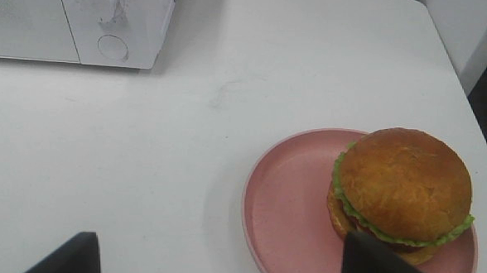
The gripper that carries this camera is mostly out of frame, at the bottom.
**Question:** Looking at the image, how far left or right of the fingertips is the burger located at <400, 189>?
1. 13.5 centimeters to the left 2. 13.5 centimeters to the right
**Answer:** 2. 13.5 centimeters to the right

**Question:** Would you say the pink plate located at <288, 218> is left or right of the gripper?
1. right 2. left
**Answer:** 1. right

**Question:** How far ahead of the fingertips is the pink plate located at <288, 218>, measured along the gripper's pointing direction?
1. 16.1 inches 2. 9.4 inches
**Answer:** 2. 9.4 inches

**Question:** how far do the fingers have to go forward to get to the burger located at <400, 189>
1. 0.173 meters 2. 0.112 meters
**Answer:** 1. 0.173 meters

